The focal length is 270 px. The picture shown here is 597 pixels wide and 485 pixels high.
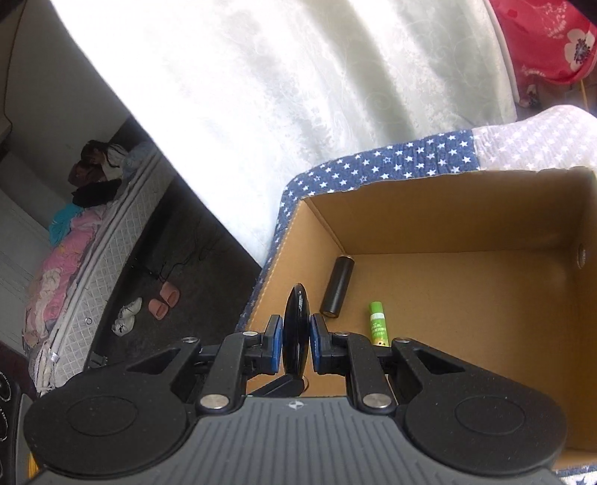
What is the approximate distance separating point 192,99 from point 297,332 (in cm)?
37.2

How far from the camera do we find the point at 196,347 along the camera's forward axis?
8.3 cm

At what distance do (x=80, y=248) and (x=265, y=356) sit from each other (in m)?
2.062

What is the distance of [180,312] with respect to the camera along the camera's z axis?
4.509 feet

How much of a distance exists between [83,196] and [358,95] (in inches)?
88.51

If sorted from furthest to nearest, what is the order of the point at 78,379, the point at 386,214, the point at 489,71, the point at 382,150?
the point at 489,71 > the point at 382,150 > the point at 386,214 > the point at 78,379

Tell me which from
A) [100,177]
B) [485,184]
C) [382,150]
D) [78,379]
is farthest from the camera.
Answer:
[100,177]

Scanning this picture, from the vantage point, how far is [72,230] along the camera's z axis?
1.593 metres

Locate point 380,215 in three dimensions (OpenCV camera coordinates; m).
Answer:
(0.082, -0.038, 0.263)

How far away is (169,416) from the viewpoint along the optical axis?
0.160ft

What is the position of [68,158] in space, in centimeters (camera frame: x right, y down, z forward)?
(-253.1, -106.2, 218.9)

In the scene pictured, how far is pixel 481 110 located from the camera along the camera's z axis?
74.2 cm

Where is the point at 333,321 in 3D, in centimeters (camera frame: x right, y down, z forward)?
(4.3, 7.7, 31.5)

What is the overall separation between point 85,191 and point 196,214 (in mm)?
1118

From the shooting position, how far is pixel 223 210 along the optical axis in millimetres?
385

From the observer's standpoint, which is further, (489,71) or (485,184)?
(489,71)

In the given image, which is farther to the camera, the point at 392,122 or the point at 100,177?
the point at 100,177

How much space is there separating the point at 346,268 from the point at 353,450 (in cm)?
28.8

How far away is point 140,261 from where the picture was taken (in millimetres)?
1691

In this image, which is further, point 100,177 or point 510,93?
point 100,177

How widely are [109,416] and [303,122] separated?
0.557 metres

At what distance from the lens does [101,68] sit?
0.620ft

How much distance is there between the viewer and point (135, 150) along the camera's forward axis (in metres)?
1.835
